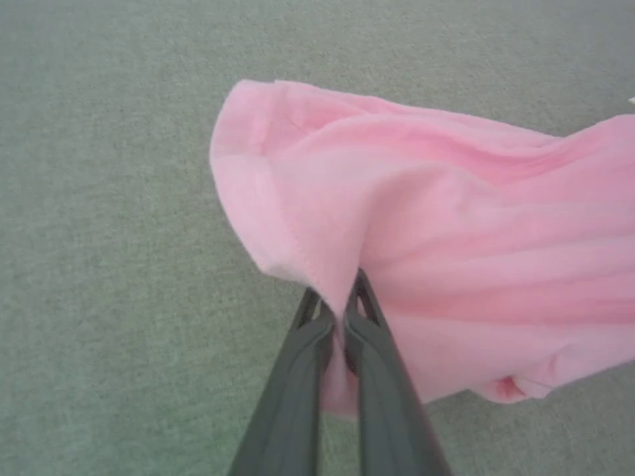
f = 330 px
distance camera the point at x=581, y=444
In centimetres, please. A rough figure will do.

13

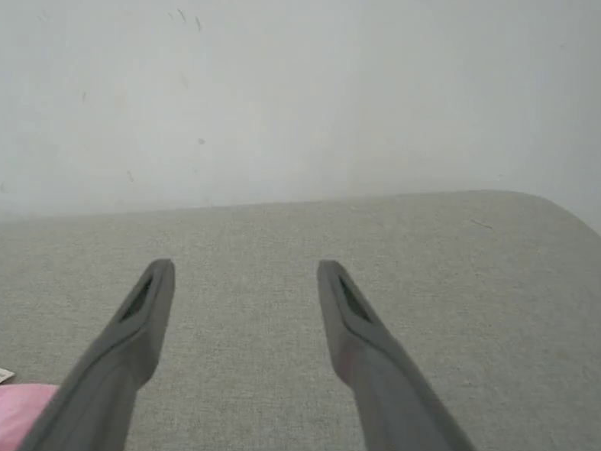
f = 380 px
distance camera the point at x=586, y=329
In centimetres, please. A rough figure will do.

31

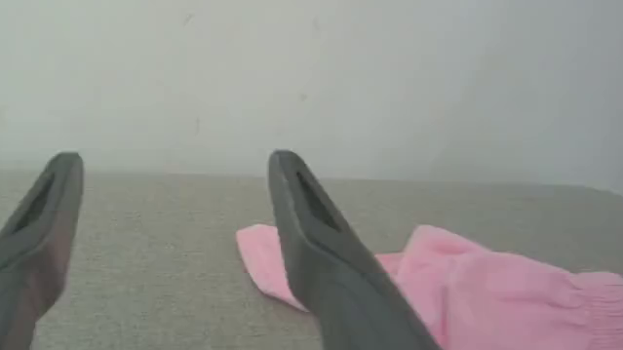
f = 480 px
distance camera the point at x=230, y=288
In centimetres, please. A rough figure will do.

31

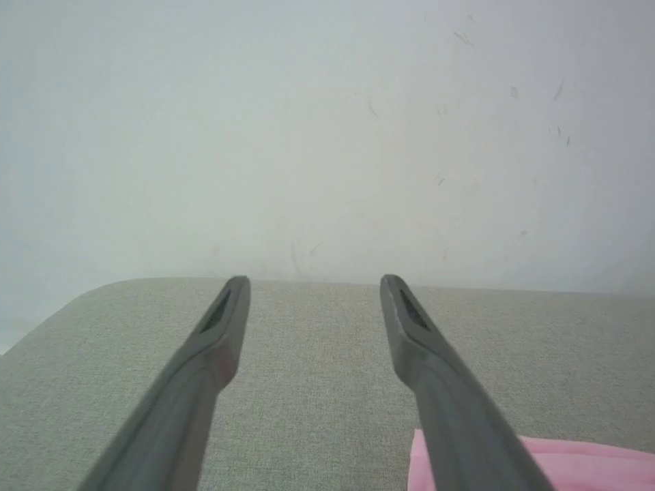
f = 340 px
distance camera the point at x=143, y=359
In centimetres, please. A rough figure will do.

32

